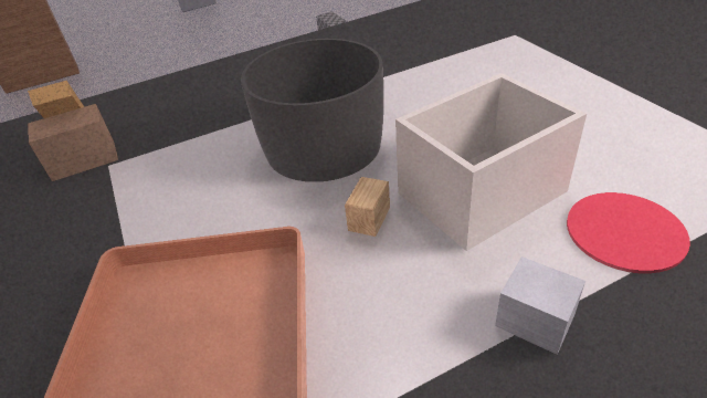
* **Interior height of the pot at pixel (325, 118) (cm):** 9.5
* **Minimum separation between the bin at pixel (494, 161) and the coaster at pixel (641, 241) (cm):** 1.8
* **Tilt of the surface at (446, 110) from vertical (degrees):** 0
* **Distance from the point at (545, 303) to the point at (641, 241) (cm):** 14.7
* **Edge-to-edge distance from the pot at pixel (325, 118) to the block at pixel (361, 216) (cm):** 4.4
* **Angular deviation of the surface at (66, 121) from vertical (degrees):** 90
